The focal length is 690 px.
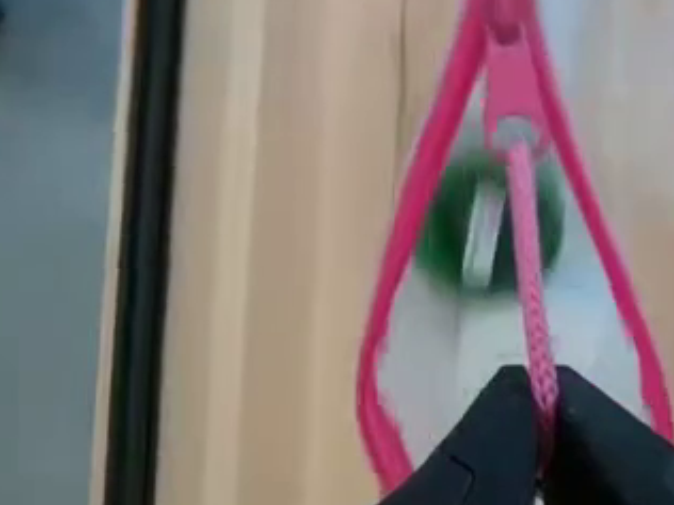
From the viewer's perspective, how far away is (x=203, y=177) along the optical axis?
0.45m

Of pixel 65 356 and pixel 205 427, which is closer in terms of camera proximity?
pixel 205 427

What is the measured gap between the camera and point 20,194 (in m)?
1.45

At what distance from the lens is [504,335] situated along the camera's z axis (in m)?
0.37

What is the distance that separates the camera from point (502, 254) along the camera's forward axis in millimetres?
375

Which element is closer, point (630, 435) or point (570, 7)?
point (630, 435)

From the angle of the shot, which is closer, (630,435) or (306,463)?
(630,435)

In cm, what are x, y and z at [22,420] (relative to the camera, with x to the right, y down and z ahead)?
(-56.7, 31.2, 138.2)

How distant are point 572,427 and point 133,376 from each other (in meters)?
0.40

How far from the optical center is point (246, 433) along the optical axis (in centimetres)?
42.1

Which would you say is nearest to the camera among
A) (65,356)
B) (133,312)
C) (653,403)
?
(653,403)

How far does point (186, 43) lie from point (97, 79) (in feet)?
3.45

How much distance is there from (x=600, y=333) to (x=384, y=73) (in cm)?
19.7

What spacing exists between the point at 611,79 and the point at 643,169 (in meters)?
0.05

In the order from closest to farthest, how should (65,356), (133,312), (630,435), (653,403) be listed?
(630,435) < (653,403) < (133,312) < (65,356)

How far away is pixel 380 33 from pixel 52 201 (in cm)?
115.2

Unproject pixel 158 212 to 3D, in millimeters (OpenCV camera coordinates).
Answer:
(-106, -24, 453)

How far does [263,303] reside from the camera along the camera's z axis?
427mm

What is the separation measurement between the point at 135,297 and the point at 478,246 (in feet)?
0.70

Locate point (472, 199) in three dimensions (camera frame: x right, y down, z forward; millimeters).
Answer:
(76, -30, 383)

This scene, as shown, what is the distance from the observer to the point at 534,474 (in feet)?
0.23

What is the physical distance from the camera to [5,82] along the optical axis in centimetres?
150.2

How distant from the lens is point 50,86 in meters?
1.47
